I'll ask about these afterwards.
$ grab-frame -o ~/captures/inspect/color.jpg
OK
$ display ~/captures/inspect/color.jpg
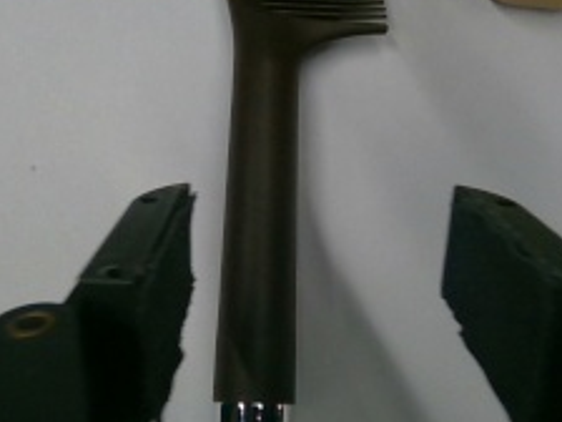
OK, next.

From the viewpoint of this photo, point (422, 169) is 155 mm away.
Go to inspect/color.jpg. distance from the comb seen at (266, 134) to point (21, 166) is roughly 76 mm
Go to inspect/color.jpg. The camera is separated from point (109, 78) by 166 mm.
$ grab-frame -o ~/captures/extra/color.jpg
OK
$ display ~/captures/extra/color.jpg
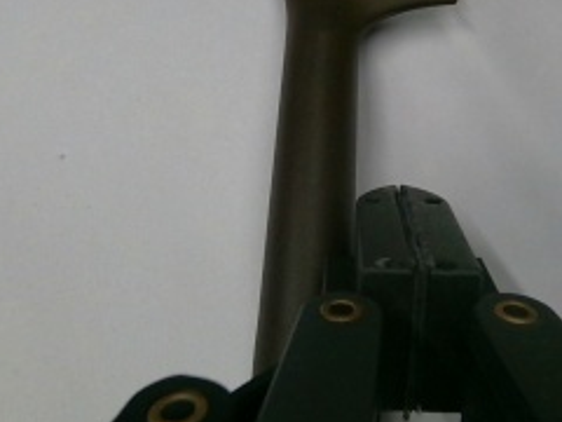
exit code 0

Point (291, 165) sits 105 mm from the camera.
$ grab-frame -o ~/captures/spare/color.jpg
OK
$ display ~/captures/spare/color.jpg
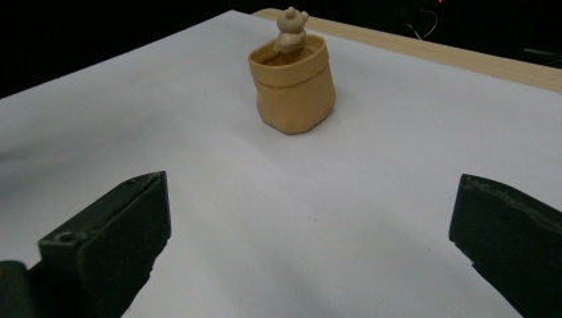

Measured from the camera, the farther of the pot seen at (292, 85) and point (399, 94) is point (399, 94).
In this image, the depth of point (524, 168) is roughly 226 mm.
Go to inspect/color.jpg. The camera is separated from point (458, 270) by 96 mm.
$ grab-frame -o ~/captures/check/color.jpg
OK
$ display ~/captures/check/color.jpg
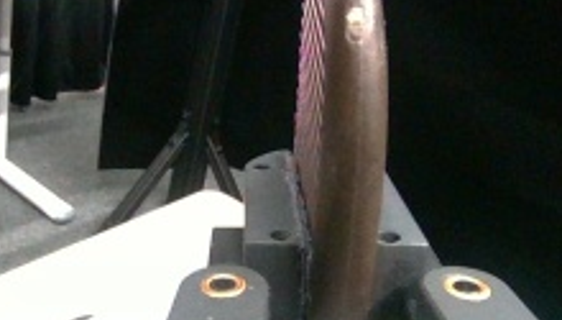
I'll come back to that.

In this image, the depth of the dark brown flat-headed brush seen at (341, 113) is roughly 69 mm.
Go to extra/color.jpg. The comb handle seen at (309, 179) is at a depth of 95 mm.
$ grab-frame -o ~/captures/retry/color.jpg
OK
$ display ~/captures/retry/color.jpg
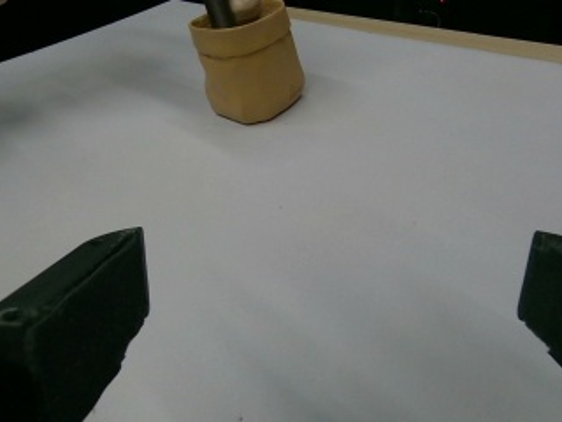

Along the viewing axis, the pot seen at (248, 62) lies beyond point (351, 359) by 122 mm.
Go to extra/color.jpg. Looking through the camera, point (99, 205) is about 135 mm away.
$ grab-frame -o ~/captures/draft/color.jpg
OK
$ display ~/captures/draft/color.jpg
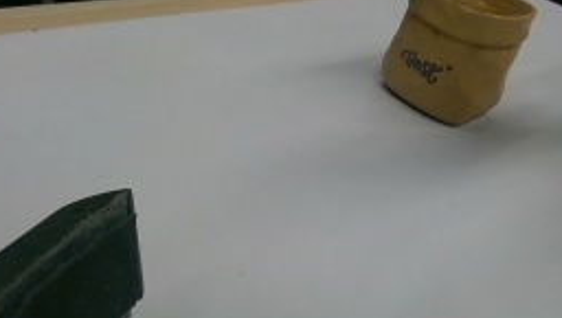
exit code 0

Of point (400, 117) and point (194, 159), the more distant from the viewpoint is point (400, 117).
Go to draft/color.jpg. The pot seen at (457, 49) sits 283 mm from the camera.
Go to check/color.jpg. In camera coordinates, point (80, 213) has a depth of 1611 mm.
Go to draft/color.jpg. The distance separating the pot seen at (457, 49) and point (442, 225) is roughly 115 mm.
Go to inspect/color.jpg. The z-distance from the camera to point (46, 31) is 172 mm.
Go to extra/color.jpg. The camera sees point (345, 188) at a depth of 97 mm.
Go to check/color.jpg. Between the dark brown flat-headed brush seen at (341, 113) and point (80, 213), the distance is 1662 mm.
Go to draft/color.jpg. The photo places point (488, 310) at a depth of 194 mm.
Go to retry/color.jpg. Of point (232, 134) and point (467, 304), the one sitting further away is point (232, 134).
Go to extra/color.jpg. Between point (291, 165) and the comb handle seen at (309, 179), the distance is 11 mm.
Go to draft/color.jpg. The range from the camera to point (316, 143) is 278 mm.
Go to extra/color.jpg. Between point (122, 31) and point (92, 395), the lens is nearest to point (92, 395).
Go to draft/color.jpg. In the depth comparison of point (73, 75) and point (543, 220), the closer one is point (543, 220).
